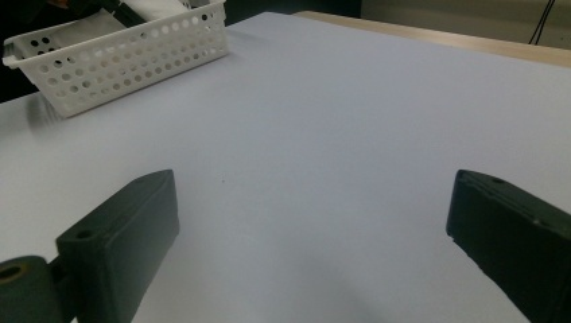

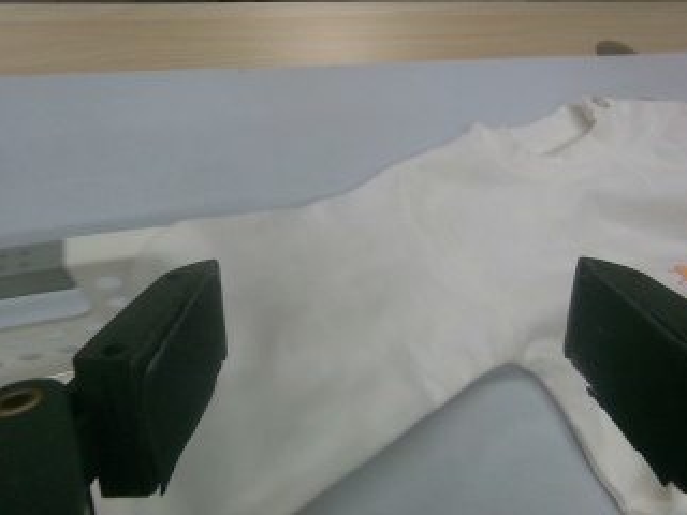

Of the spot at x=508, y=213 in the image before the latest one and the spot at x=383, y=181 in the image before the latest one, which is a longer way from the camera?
The spot at x=383, y=181 in the image before the latest one
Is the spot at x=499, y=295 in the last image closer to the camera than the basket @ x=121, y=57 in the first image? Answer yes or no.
Yes
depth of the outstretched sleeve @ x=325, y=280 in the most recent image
24.5 centimeters
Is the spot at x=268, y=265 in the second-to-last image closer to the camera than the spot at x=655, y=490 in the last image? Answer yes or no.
Yes
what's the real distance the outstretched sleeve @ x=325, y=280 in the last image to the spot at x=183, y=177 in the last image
9.9 centimeters
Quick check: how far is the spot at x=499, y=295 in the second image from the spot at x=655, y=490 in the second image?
11.8 centimeters
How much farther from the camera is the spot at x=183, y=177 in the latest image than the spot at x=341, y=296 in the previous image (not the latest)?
10.7 centimeters
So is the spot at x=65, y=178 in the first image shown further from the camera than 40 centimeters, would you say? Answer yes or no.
No
